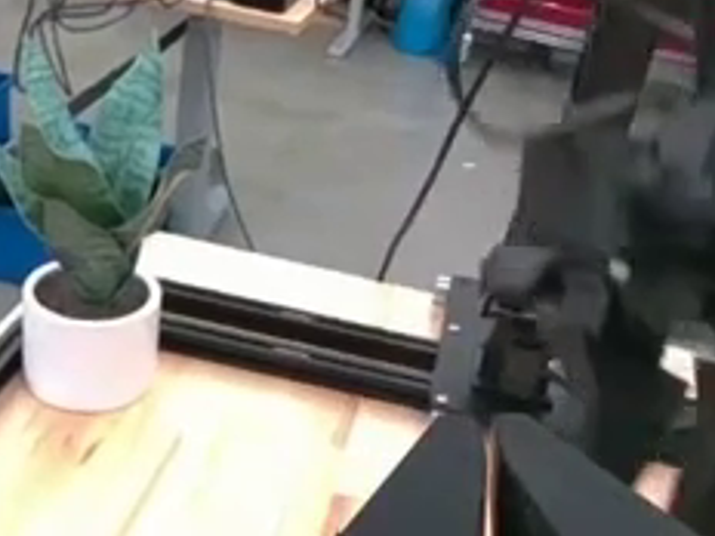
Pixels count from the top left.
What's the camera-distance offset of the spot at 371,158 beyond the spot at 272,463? It's 9.4 ft farther away.
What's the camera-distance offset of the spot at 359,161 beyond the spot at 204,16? It's 5.0 ft farther away.
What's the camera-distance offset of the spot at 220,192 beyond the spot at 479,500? It's 8.3 ft farther away.
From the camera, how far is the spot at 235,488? 2.2 ft from the camera.
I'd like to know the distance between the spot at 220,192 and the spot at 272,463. Approximately 6.4 ft.
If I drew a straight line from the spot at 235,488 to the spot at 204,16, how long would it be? Best guess: 4.9 ft.
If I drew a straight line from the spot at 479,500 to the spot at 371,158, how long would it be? Estimated: 11.4 ft.
